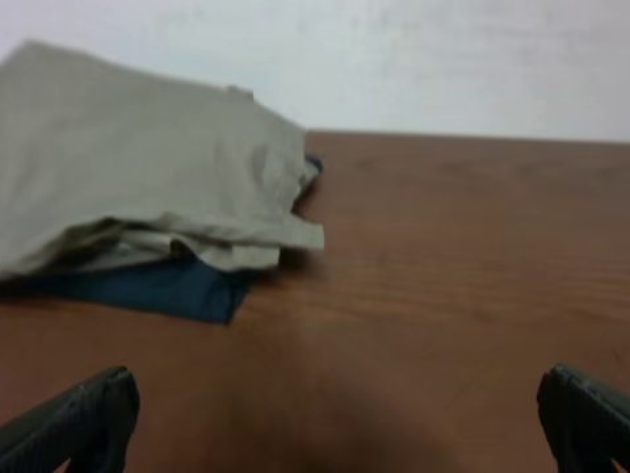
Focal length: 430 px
Depth to the surface at 130,104, please. I need it in meters. Use a full sentence.
By my estimate, the surface at 130,104 is 0.386 m from the camera.

Depth to the surface at 117,97, please. I need it in meters. Use a full sentence.
By my estimate, the surface at 117,97 is 0.390 m from the camera.

Depth to the surface at 402,108, please. I need it in meters. Use a full sentence.
By my estimate, the surface at 402,108 is 0.580 m from the camera.

Depth to the surface at 601,252, please. I need it in meters. Use a full sentence.
By my estimate, the surface at 601,252 is 0.389 m from the camera.

Depth to the surface at 297,262, please. I need it in meters. Use a full sentence.
By my estimate, the surface at 297,262 is 0.369 m from the camera.

Depth to the surface at 361,310, please. I need it in meters. Use a full sentence.
By my estimate, the surface at 361,310 is 0.325 m from the camera.

distance the surface at 130,104 and the surface at 343,141
I need it in meters. Use a full sentence.
The actual distance between the surface at 130,104 and the surface at 343,141 is close to 0.273 m.

How far from the camera would you say the surface at 343,141 is, in meters? Use a full sentence.
The distance from the camera to the surface at 343,141 is 0.570 m.

